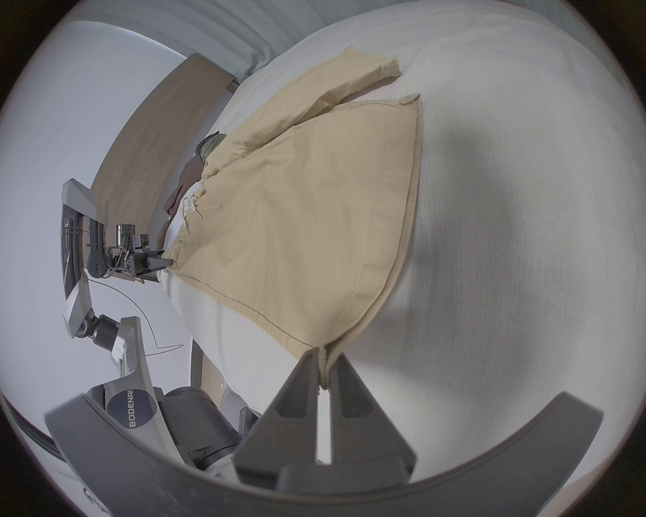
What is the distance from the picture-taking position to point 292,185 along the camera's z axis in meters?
0.16

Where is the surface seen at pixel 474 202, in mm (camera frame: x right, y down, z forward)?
(95, -35, 84)

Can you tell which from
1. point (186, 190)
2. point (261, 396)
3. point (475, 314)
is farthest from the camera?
point (186, 190)

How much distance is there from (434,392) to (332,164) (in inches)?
7.20

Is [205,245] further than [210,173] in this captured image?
No

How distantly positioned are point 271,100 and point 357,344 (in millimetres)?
314

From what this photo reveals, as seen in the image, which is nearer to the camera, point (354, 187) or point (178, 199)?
point (354, 187)

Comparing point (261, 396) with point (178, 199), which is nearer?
point (261, 396)

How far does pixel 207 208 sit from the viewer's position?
10.88 inches

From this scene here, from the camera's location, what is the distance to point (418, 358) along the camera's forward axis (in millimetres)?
88

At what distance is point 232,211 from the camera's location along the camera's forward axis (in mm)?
227

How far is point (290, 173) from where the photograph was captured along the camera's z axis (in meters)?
0.17

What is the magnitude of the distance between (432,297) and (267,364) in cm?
15.5

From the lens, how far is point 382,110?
130 millimetres

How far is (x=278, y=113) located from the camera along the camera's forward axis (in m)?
0.19

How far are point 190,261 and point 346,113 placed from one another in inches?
12.78

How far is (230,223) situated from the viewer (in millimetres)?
221

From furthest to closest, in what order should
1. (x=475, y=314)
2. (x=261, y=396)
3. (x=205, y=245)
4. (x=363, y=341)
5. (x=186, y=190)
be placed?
(x=186, y=190) > (x=205, y=245) > (x=261, y=396) > (x=363, y=341) > (x=475, y=314)

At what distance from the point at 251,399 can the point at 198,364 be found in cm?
131.4

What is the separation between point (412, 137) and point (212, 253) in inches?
10.69

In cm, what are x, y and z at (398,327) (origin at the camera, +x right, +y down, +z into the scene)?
(4.7, 4.2, 9.8)

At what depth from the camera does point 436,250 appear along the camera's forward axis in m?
0.10

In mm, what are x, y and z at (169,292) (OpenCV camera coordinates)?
(-478, 104, 436)
